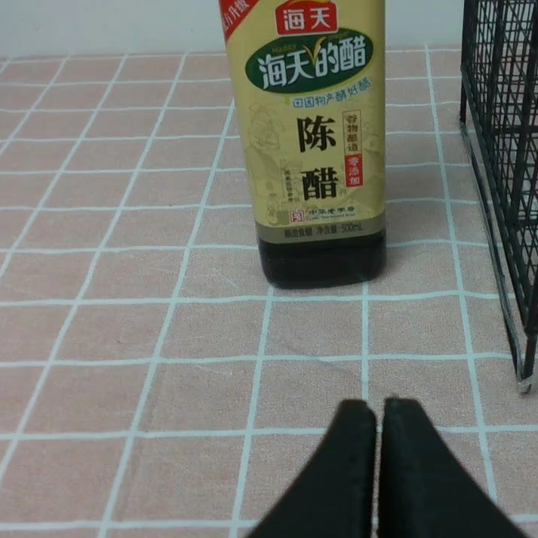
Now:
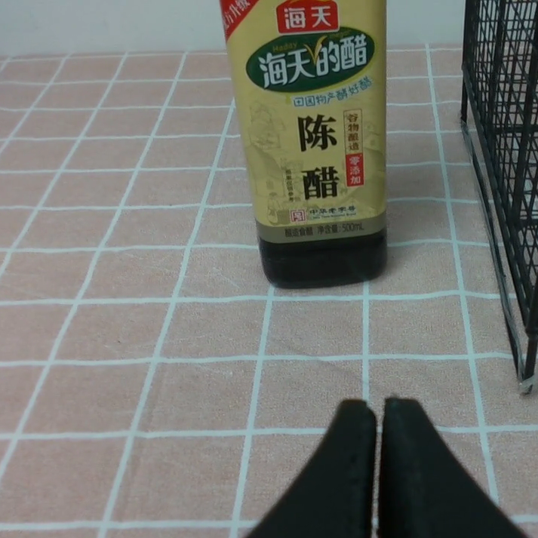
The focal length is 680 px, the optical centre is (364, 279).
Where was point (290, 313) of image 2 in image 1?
[289, 313]
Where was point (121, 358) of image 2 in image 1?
[121, 358]
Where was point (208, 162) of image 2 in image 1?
[208, 163]
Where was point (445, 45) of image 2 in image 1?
[444, 46]
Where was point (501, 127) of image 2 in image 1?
[499, 128]
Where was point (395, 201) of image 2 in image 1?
[394, 201]
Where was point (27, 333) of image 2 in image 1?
[27, 333]
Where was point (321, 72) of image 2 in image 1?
[320, 73]
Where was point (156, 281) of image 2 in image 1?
[156, 282]
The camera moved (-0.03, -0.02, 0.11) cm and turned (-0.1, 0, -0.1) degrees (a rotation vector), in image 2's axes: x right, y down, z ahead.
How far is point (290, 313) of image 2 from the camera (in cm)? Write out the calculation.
Same point in image 1: (289, 313)
Lens distortion: small
Without the rotation = (289, 313) rotated by (0.1, 0, 0.1) degrees = (289, 312)
Disparity in x = 289 - 290 = -1 px, too small to triangulate
Depth by eye ≈ 34.1 cm
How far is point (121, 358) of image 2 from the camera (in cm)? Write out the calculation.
Same point in image 1: (121, 358)
Lens distortion: small
Without the rotation = (121, 358) rotated by (0.1, 0, 0.1) degrees = (121, 356)
Disparity in y = 356 - 358 = -2 px, too small to triangulate
Depth by eye ≈ 32.1 cm
